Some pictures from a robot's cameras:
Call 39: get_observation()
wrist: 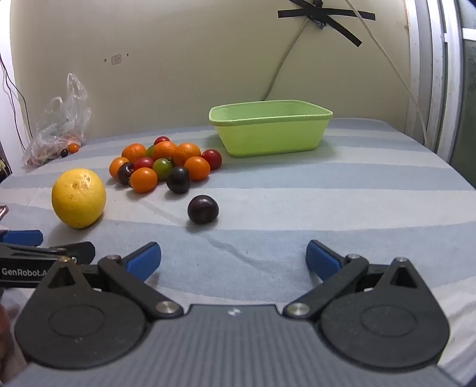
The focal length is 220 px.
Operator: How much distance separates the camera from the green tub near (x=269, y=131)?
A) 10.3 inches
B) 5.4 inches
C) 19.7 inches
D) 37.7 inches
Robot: A)
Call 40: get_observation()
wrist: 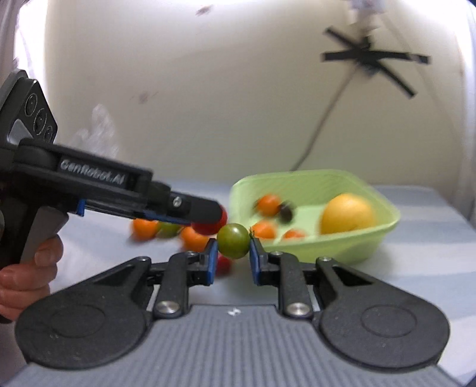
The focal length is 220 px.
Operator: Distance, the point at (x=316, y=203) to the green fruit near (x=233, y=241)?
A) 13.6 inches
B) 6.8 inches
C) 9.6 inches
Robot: C)
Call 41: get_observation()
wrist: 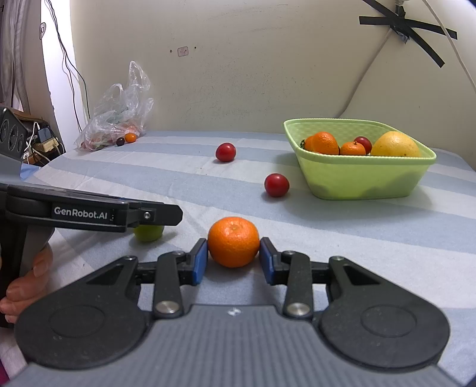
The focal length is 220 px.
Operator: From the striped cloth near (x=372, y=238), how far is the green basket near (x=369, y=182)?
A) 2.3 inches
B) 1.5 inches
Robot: A)
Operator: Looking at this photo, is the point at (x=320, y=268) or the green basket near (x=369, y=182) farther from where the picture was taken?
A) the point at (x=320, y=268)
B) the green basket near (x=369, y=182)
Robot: B)
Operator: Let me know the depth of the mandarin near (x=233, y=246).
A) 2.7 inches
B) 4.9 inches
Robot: B)
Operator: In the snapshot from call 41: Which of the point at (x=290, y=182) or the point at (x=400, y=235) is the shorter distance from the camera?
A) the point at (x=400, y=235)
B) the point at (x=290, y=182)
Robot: A)
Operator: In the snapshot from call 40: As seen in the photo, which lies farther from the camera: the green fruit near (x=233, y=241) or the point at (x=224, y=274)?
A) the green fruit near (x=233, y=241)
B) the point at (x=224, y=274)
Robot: B)
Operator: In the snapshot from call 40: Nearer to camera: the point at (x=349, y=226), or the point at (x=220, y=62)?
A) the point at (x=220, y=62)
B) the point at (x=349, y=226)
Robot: B)
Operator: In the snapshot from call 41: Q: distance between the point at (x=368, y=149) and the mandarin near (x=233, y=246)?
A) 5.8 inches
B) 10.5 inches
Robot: B)
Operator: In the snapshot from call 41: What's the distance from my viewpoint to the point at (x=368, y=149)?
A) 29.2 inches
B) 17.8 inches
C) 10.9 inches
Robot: C)
